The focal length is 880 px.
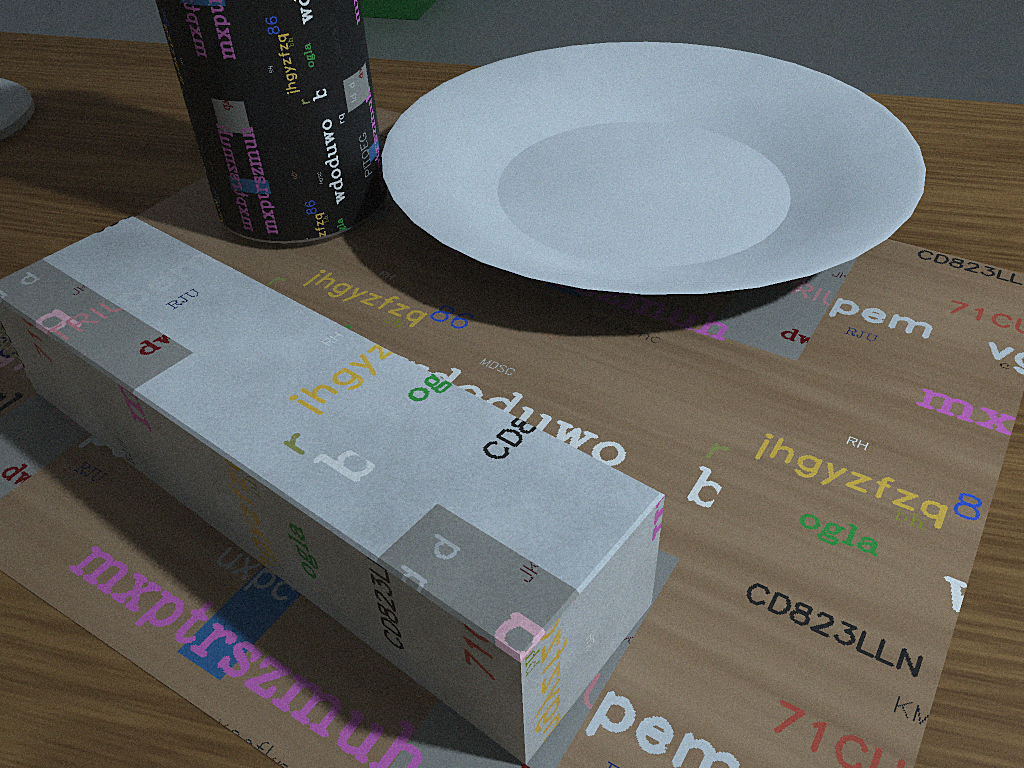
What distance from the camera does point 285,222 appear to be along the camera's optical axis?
12.43 inches

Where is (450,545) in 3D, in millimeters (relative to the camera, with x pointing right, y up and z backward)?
(-12, -31, -171)

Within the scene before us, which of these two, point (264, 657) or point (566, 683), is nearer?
point (566, 683)

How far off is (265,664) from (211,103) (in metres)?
0.186

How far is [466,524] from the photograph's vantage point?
0.174m

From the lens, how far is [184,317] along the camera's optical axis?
22.9 cm

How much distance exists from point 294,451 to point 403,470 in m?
0.025

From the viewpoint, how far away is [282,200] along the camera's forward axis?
310mm

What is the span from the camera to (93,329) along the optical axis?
227 mm

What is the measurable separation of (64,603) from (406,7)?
9.813 feet

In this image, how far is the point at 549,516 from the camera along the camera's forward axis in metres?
0.175

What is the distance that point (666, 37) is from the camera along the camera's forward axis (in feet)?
8.971

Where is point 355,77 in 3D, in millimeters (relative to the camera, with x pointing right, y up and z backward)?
(-54, 105, -301)

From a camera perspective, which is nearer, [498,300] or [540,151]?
[498,300]

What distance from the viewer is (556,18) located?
2891 millimetres

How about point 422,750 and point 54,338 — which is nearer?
point 422,750

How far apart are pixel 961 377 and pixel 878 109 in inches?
5.33

